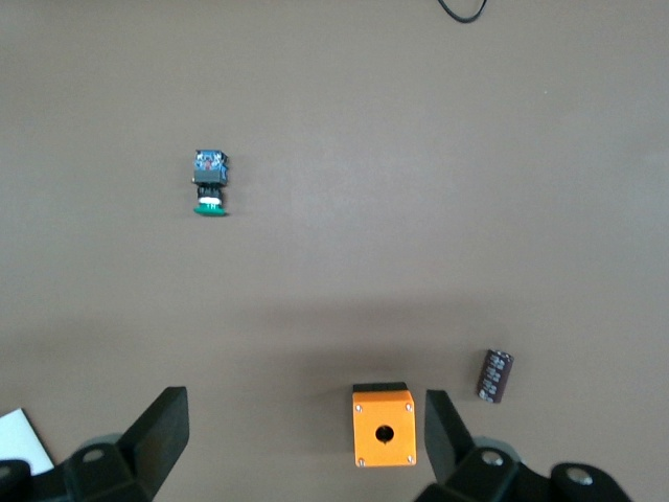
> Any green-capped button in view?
Yes.
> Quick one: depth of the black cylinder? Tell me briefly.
About 50.5 cm from the camera.
